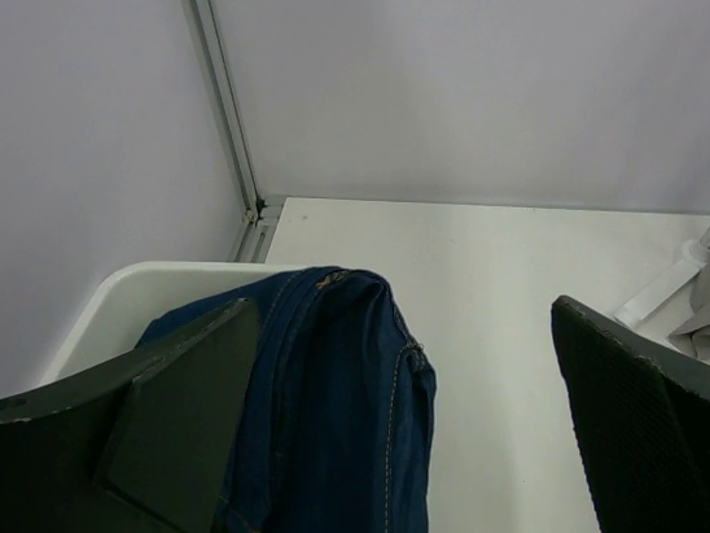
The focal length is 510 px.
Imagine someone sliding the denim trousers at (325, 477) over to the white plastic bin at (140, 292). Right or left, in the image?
left

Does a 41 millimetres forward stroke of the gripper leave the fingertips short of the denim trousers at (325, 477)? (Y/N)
N

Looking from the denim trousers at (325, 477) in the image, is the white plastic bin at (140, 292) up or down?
up

